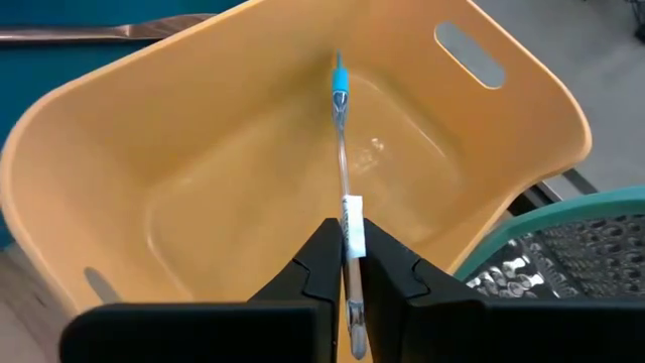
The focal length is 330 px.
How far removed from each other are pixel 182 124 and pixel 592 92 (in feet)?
6.662

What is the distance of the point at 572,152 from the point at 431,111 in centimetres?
7.5

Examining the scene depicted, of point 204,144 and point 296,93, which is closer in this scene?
point 204,144

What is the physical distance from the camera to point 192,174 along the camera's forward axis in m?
0.177

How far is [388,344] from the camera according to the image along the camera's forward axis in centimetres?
7.2

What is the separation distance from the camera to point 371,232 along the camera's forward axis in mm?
93

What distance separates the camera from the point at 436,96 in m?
0.188

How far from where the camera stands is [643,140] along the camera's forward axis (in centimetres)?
153.1

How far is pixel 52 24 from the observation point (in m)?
0.194

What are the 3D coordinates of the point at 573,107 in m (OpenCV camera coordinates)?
(0.117, -0.033, 0.151)

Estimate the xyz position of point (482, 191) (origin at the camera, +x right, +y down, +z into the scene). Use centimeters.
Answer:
(9.7, 0.7, 19.8)

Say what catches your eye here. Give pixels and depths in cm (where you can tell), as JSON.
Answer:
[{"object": "clear handle", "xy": [351, 224]}, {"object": "orange tray", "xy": [252, 171], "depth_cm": 18.5}]

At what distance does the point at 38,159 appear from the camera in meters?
0.105

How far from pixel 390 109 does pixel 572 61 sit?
1.962 m

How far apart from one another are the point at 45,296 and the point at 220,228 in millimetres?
81

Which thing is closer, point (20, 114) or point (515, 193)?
point (515, 193)

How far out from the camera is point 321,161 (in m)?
0.196

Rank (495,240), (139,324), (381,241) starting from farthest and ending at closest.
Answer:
(495,240)
(381,241)
(139,324)
